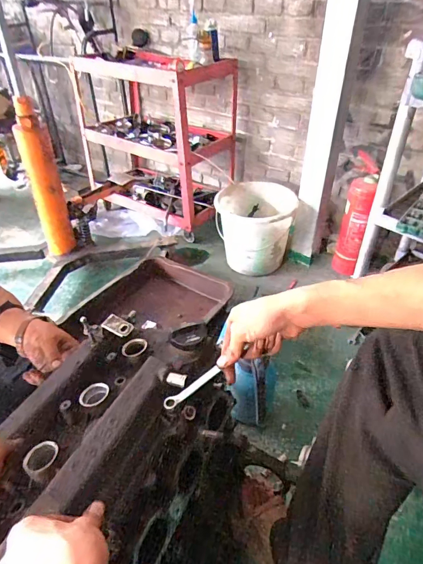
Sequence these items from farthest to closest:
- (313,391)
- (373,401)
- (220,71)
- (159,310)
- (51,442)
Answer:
(220,71)
(159,310)
(313,391)
(373,401)
(51,442)

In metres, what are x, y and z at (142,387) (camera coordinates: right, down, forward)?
(-0.084, 0.129, 0.453)

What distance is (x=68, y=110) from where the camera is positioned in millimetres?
2403

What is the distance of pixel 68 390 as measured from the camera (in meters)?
0.465

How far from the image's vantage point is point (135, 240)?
1900 mm

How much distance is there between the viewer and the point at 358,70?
4.900ft

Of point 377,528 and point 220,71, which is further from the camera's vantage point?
point 220,71

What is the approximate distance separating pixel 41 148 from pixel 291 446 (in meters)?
1.306

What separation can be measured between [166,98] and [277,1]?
2.396 feet

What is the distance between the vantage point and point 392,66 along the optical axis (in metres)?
1.444

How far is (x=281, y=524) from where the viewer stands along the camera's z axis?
55.0 centimetres

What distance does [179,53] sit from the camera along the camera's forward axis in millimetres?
1835

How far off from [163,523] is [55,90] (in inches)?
90.71

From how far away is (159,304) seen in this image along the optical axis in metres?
1.517

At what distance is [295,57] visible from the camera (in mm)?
1566

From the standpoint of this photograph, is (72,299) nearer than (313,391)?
No

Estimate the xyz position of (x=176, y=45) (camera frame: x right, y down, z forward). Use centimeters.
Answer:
(-16.6, -113.3, 179.6)

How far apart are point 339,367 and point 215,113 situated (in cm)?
135.3

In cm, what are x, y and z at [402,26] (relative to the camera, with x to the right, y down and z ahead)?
(70.1, -93.7, 135.5)

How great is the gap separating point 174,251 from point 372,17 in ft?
4.007

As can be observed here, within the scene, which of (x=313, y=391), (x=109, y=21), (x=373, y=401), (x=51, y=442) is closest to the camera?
(x=51, y=442)

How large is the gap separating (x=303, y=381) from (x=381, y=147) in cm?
104.8

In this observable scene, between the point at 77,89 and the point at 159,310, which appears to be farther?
the point at 77,89
